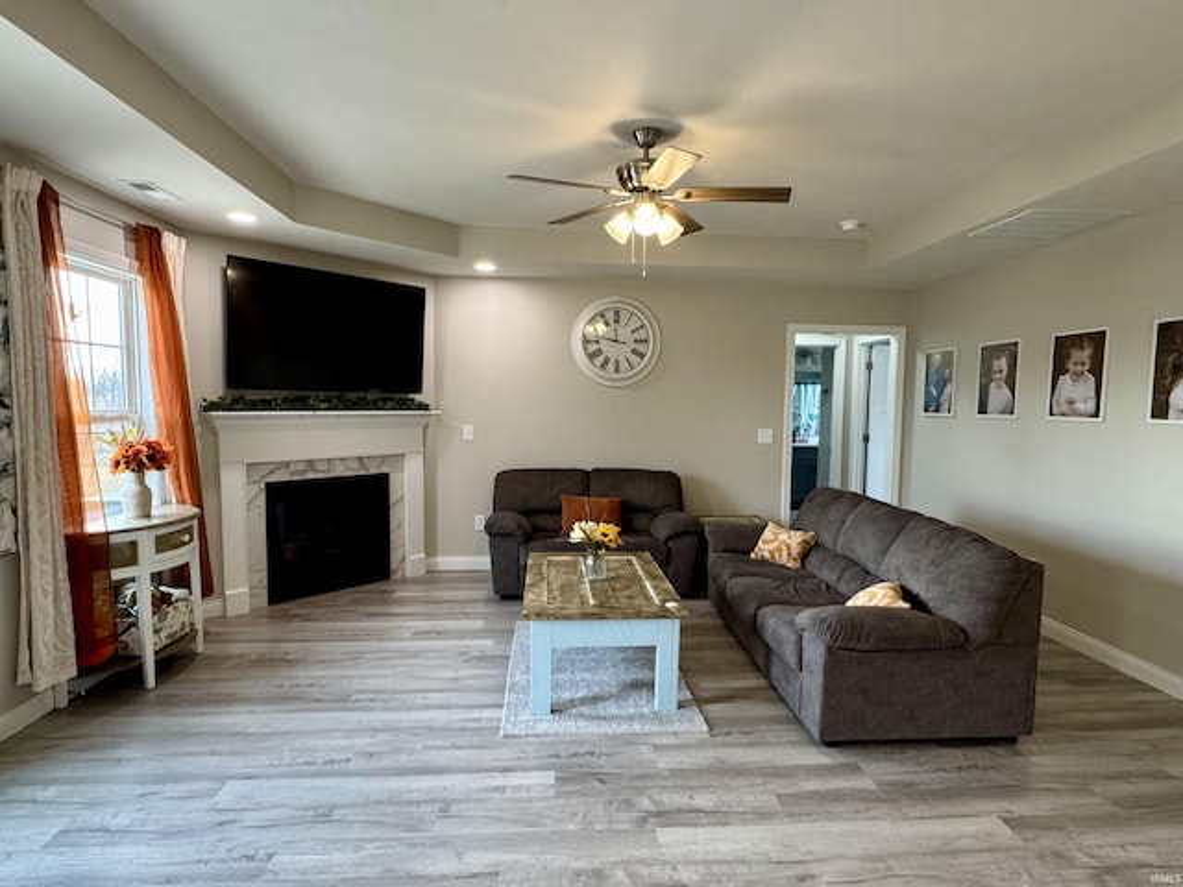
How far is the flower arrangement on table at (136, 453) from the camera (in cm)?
300.6
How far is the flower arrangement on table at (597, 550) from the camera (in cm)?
324.6
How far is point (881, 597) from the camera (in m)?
2.746
